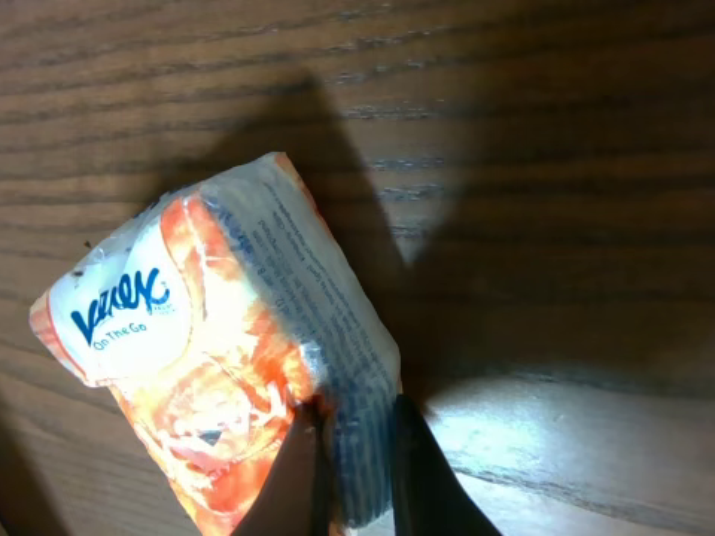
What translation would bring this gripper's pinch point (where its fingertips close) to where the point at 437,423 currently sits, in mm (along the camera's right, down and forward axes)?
(19, -2, 7)

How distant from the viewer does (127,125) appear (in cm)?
10.1

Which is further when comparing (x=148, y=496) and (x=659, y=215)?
(x=148, y=496)

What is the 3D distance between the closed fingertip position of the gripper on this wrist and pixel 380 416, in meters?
0.013

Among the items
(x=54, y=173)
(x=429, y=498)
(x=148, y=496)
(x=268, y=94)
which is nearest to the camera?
(x=429, y=498)

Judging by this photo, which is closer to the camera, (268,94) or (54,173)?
(268,94)

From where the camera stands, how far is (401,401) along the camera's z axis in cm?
9.0

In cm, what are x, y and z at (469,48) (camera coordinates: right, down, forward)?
(1.7, -3.3, 7.3)

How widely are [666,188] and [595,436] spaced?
4.7cm

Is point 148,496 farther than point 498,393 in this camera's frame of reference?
Yes

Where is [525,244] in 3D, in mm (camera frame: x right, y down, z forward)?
(28, -4, 81)

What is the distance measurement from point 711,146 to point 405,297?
5.2 cm

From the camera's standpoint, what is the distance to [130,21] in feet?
0.300

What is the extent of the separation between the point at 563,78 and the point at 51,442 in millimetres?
187

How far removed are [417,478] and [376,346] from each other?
0.029 meters

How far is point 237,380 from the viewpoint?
0.084 meters

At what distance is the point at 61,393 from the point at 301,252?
11.5cm

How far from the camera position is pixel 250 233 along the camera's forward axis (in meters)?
0.079

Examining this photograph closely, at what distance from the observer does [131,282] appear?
84mm

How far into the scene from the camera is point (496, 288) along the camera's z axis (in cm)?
8.6

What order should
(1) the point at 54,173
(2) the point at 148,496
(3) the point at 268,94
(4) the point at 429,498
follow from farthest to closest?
(2) the point at 148,496, (1) the point at 54,173, (3) the point at 268,94, (4) the point at 429,498

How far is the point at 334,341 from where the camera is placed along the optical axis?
84 millimetres

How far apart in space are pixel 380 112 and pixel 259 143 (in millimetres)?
25

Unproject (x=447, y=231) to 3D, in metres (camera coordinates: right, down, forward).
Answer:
(0.016, -0.006, 0.085)

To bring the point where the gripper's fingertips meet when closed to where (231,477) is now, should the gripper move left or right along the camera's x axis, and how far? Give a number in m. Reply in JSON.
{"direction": "left", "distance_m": 0.021}

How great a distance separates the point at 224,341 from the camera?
8.2 cm

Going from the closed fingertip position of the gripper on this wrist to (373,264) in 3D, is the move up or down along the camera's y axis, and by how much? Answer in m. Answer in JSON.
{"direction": "up", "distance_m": 0.035}
